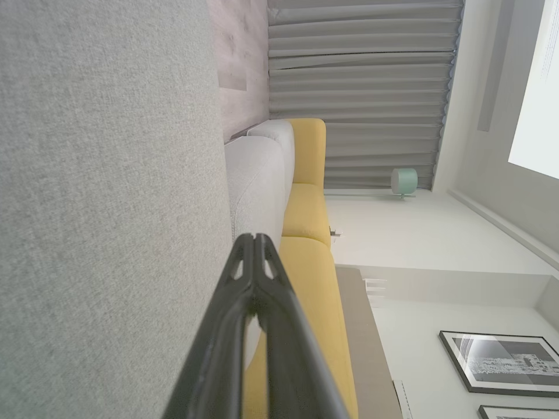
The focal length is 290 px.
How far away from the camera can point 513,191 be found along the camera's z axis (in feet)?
8.799

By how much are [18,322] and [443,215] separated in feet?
10.881

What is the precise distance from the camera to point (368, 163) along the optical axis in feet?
12.012

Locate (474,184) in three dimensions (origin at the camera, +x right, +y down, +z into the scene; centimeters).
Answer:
(211.6, -27.3, 325.8)

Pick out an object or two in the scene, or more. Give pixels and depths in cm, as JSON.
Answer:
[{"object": "grey curtain", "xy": [357, 88], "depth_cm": 335.8}]

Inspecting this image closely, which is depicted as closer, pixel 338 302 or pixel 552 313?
pixel 338 302

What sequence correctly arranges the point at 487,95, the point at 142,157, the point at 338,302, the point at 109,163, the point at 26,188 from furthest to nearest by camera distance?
the point at 487,95, the point at 338,302, the point at 142,157, the point at 109,163, the point at 26,188

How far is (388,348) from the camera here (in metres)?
1.679

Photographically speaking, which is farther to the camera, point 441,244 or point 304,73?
point 304,73

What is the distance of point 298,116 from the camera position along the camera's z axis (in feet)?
11.514

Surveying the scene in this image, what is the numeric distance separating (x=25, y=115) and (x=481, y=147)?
383.7cm

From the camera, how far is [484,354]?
164.1 cm

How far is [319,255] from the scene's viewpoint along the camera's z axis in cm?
158.5

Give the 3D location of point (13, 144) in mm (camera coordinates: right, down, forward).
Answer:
(-98, -24, 94)

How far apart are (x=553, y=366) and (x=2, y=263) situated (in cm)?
236.1

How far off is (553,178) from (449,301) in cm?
127.2

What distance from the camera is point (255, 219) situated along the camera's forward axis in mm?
751

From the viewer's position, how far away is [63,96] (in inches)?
4.57
